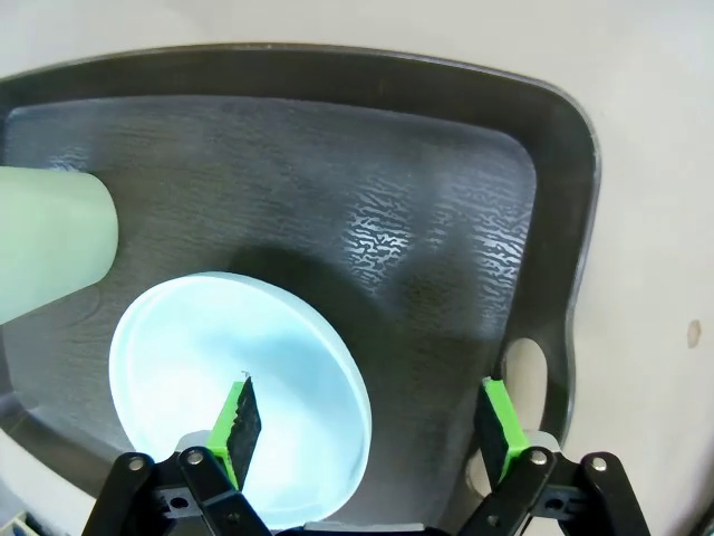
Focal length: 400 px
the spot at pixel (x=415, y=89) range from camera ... 149 mm
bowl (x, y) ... (x=223, y=357)
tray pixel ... (x=424, y=169)
